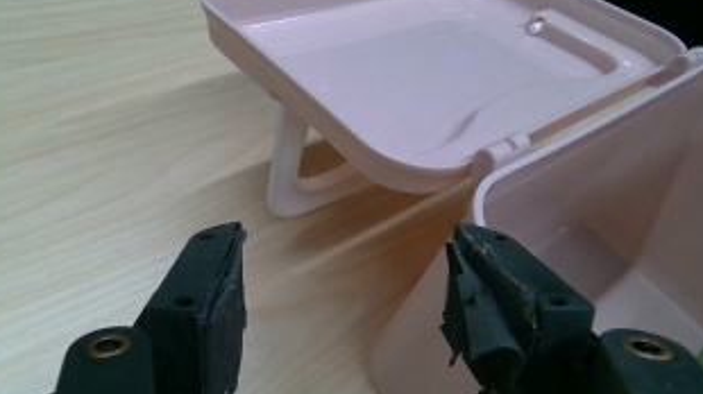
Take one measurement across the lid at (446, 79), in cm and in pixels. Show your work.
Actual size ≈ 18.3 cm
Edge pixels: (257, 79), (649, 79)
Size in the image = 649 - 257 = 392 px
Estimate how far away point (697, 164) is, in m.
0.269
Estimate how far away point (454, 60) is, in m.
0.266
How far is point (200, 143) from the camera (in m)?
0.313
